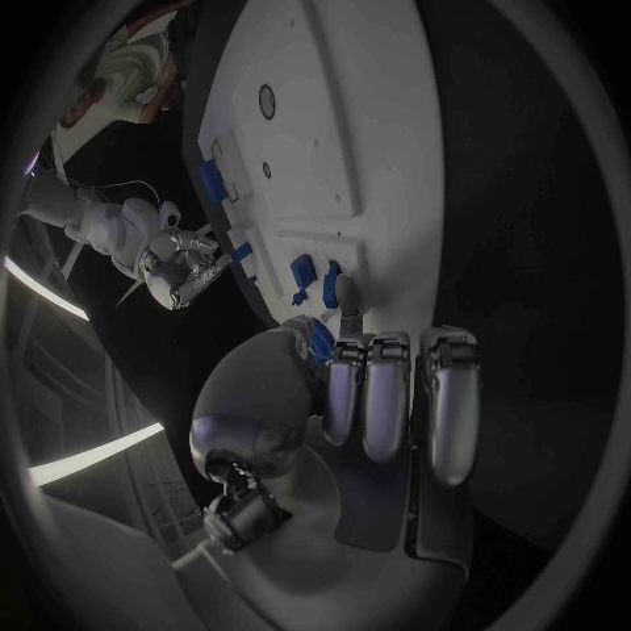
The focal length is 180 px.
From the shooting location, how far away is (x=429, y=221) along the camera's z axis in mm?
74

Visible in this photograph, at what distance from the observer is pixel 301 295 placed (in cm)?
22.9

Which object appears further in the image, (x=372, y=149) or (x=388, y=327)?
(x=388, y=327)

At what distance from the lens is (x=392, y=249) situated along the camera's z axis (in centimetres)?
10.1

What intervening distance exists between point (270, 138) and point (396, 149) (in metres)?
0.10

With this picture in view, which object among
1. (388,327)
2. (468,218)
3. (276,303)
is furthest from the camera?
(276,303)

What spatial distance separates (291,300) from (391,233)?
0.21m

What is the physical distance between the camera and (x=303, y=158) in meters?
0.10

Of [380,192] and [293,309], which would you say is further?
[293,309]

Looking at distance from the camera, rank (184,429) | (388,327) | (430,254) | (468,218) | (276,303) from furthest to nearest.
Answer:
(184,429)
(276,303)
(388,327)
(430,254)
(468,218)

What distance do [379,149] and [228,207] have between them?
1.017ft

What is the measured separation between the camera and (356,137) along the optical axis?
0.08 metres

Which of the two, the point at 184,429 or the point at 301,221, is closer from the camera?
the point at 301,221

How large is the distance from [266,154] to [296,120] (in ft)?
0.17

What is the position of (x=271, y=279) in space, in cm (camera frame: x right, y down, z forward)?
(-7.4, -4.9, 27.5)

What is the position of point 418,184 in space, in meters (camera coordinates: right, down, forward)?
(0.049, -0.052, 0.069)

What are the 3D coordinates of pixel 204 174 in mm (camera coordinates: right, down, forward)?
(-177, -179, 208)

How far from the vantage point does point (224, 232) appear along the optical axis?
44.8cm

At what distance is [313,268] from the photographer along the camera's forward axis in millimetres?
165

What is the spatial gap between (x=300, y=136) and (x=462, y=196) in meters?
0.10

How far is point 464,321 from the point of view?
8.9 centimetres

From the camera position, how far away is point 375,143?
7.2cm

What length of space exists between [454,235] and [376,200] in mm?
46
